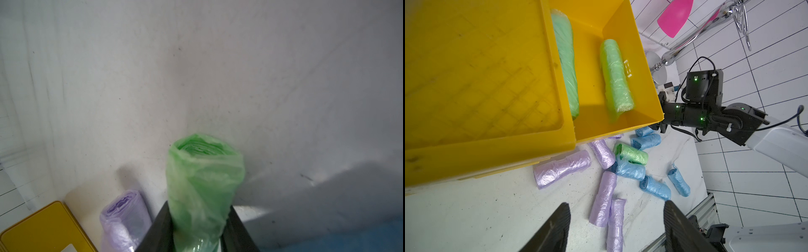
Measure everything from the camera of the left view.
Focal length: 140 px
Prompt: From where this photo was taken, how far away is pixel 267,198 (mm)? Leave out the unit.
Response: 83

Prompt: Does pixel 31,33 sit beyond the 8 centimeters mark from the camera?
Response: yes

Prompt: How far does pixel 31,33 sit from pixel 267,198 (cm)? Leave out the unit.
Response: 26.0

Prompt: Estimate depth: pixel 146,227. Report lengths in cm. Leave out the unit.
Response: 13.1

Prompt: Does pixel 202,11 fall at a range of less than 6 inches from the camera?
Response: yes

